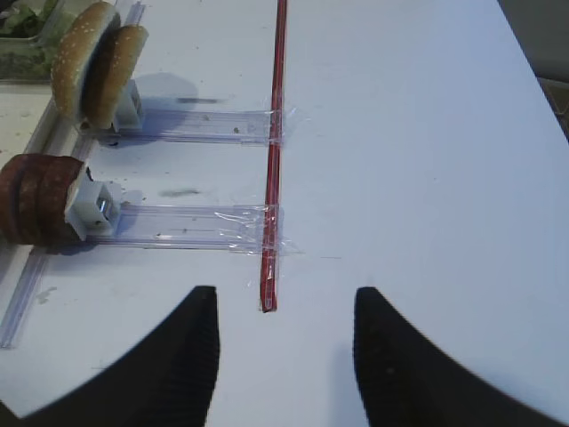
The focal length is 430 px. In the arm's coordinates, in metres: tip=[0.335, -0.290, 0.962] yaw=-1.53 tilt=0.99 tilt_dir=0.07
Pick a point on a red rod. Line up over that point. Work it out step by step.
Red rod: pixel (274, 161)
Where the gripper would land: (297, 419)
Offset right in the picture ≈ -0.017 m
Offset up in the picture ≈ 0.202 m
Picture right, in the arm's axes = (cos(yaw), sin(yaw)) = (cos(-1.53), sin(-1.53)) = (0.041, -0.999)
Picture up, in the arm's axes = (-sin(yaw), cos(yaw)) = (0.999, 0.041)
Move = offset right × picture right + offset up × picture up = -0.017 × (0.041, -0.999) + 0.202 × (0.999, 0.041) = (0.201, 0.025) m
New position = tip + move = (0.335, -0.290) + (0.201, 0.025) = (0.536, -0.265) m
Length of the move = √(0.201² + 0.025²) = 0.203 m
Lined up before the move (within 0.02 m)? 0.203 ≥ 0.02, so no
